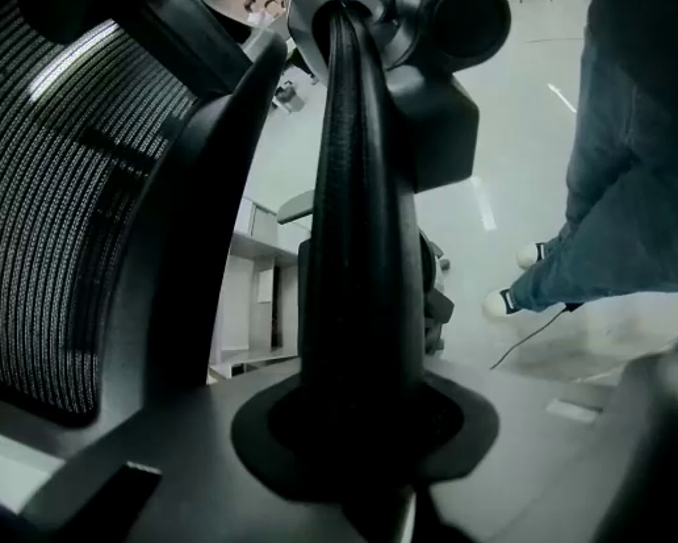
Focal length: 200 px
In the depth comparison of the surface at (492, 345) and the surface at (476, 193), the closer one is the surface at (492, 345).
For the surface at (294, 136) versus the surface at (259, 263), the deeper object is the surface at (294, 136).
Relative to the camera, the surface at (288, 97) sits at a depth of two hundred four centimetres.
A string stretched from the surface at (476, 193) to the surface at (288, 97) would measure two hundred sixty-one centimetres.
The distance between the lens and the surface at (463, 191) is ninety-six centimetres.
